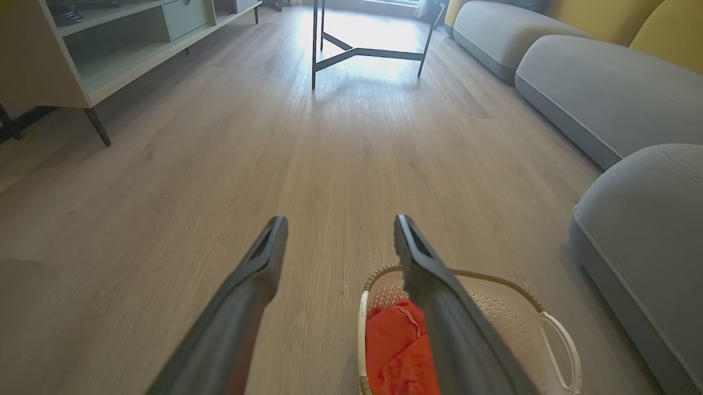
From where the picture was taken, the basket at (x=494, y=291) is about 470 mm away.
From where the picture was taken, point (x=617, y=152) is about 920 mm away.
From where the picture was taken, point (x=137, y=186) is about 769 mm away.
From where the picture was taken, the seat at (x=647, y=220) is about 482 mm away.
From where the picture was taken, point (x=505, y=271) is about 653 mm away.
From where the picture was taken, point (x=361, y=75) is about 1583 mm away.
